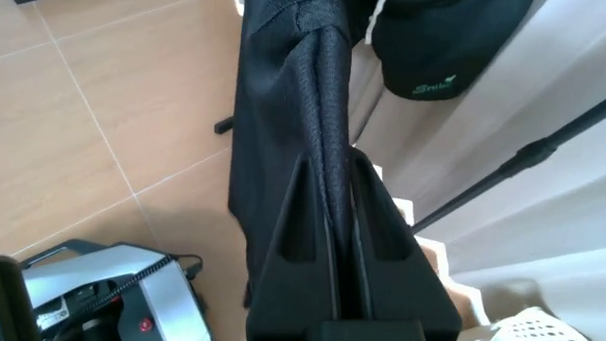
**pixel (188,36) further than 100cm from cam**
Yes.

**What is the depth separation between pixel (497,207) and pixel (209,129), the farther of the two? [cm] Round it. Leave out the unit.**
43

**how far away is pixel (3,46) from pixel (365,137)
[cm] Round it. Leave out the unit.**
149

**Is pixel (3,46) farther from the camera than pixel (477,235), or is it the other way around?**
pixel (3,46)

